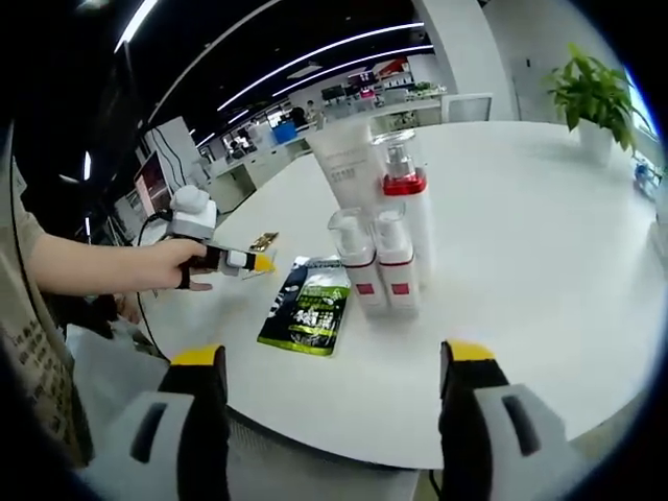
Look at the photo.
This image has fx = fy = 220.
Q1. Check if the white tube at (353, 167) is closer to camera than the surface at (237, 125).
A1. Yes

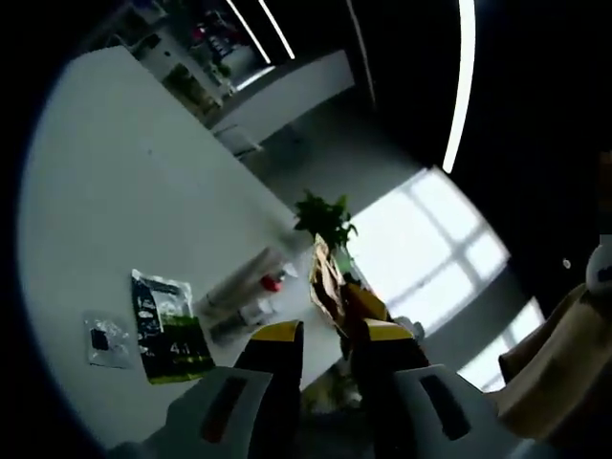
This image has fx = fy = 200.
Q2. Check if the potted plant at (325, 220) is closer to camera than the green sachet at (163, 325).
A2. No

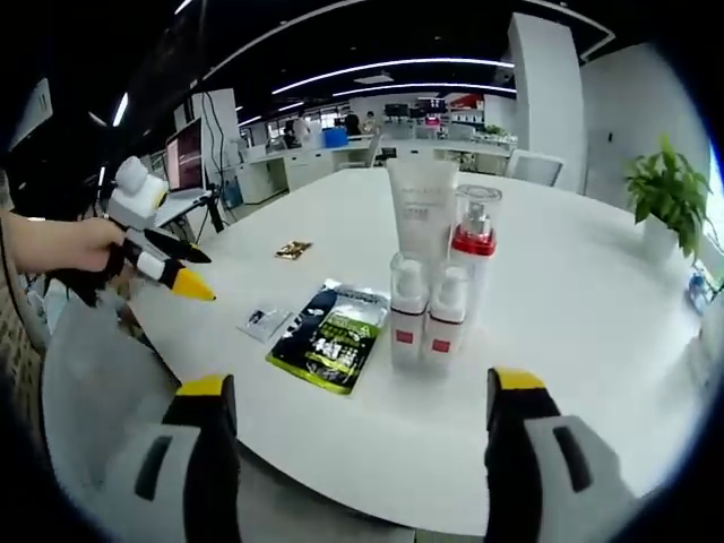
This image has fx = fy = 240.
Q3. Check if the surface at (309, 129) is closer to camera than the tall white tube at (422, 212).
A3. No

